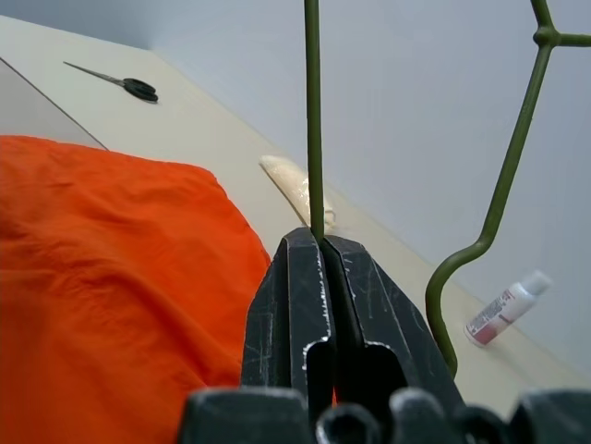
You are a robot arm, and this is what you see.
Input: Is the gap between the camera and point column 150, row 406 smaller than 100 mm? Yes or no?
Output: no
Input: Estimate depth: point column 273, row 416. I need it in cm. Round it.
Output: 4 cm.
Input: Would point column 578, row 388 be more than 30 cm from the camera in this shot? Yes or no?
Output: yes
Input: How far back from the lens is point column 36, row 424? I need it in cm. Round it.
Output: About 16 cm from the camera.
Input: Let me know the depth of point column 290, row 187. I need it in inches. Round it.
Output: Roughly 22 in.
